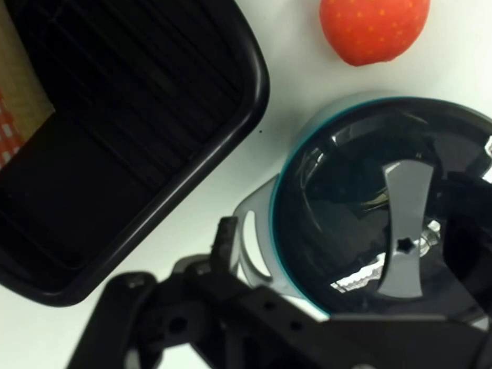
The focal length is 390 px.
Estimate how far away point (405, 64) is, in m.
0.222
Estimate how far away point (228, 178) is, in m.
0.256
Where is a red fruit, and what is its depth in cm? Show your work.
Pixel: (372, 20)
Endpoints: (323, 28), (422, 28)
Size in the image = 422 - 323 = 99 px
True size ~ 4.7 cm
Depth = focal length * true size / size in the image = 390 * 4.7 / 99 = 18.5 cm
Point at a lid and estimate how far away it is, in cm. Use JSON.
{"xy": [410, 162], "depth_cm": 15.6}
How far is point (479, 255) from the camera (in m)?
0.134
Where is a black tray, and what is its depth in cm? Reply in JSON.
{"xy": [146, 55], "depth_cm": 23.7}
